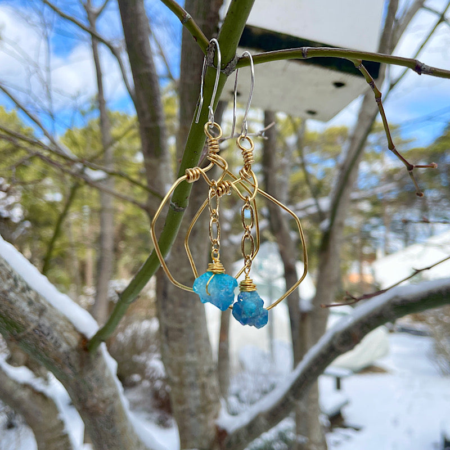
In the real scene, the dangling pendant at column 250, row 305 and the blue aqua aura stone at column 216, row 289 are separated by 0.010 m, point to point.
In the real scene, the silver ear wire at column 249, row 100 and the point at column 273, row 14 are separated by 0.075 m, point to point.
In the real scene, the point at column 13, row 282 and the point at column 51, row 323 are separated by 0.024 m, point to point.
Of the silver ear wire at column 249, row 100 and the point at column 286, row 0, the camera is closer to the silver ear wire at column 249, row 100.
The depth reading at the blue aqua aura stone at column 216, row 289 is 0.130 m.
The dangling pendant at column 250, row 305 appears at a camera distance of 0.133 m.
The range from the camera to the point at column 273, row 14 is 0.188 m.
